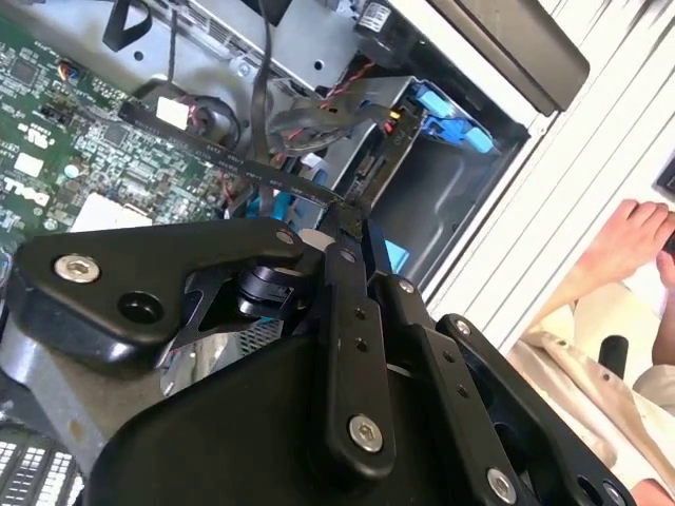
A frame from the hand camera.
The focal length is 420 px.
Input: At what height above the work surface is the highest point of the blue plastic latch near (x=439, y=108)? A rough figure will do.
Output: roughly 157mm
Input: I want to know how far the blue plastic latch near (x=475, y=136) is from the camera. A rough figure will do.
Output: roughly 206mm
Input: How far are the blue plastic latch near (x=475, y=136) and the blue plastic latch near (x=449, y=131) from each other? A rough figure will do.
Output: roughly 27mm
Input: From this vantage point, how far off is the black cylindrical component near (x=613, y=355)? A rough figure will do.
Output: roughly 863mm
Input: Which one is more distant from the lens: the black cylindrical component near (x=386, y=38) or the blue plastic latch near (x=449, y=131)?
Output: the blue plastic latch
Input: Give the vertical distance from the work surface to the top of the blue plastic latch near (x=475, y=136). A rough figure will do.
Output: roughly 158mm
